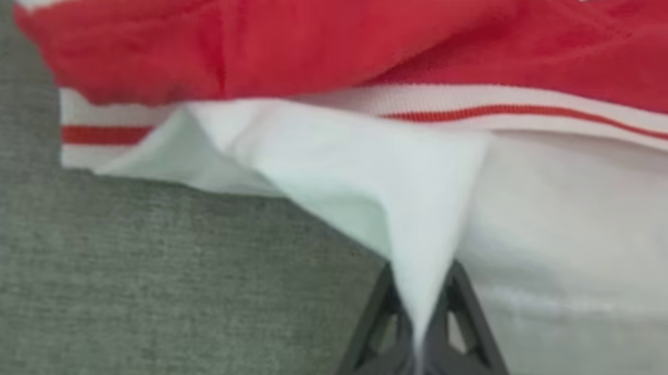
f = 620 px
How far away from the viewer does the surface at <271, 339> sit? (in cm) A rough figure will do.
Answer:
The distance between the lens and the surface at <271, 339> is 11 cm.
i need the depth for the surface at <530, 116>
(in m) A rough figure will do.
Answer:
From the lens, the surface at <530, 116> is about 0.13 m away.
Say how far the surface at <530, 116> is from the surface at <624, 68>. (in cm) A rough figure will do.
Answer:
Straight-line distance, the surface at <530, 116> to the surface at <624, 68>: 4 cm.
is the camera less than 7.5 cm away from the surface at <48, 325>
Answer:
Nope
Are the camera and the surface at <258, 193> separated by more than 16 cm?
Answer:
Nope
